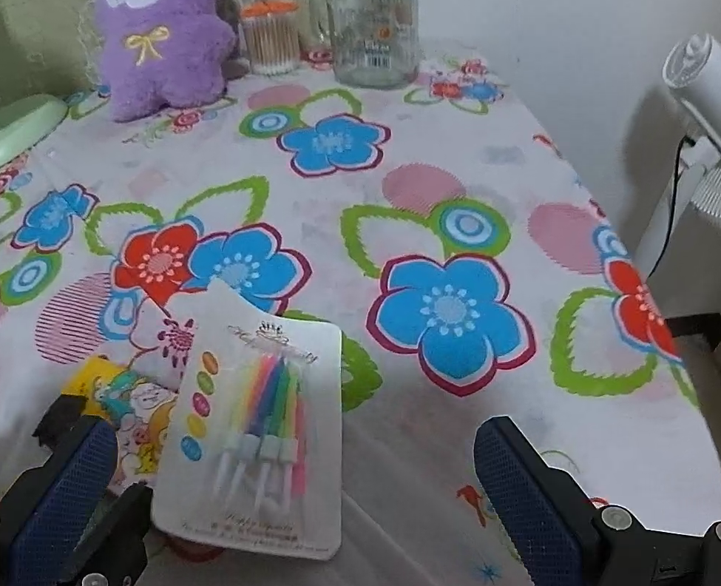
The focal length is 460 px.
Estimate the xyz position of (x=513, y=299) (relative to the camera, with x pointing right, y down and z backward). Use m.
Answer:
(0.079, 0.003, -0.224)

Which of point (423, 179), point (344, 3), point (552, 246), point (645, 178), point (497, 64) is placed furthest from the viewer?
point (645, 178)

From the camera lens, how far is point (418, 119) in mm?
350

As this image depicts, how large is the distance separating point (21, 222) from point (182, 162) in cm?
14.1

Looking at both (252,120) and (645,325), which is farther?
(252,120)

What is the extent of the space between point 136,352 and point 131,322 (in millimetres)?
21

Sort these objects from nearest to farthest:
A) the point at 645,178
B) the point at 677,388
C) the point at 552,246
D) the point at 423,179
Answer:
1. the point at 677,388
2. the point at 552,246
3. the point at 423,179
4. the point at 645,178

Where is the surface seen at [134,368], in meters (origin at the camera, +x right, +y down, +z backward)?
(-0.107, 0.036, -0.197)

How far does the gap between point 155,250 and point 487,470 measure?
8.83 inches

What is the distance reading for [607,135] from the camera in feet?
1.953

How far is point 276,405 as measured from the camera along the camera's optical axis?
0.170 m

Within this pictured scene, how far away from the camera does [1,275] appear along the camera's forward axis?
24.3cm

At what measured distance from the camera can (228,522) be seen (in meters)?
0.132

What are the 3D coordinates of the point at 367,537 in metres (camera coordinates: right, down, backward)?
(0.005, 0.089, -0.149)

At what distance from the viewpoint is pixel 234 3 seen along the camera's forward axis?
0.432m

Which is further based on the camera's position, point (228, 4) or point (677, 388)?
point (228, 4)

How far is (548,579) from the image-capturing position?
0.071 metres

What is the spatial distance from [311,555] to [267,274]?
0.144m

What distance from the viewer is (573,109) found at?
1.849 ft

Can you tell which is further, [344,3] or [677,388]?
[344,3]

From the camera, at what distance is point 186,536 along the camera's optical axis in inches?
4.79

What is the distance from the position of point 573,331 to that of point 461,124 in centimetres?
20.5

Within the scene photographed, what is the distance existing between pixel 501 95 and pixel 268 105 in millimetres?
218
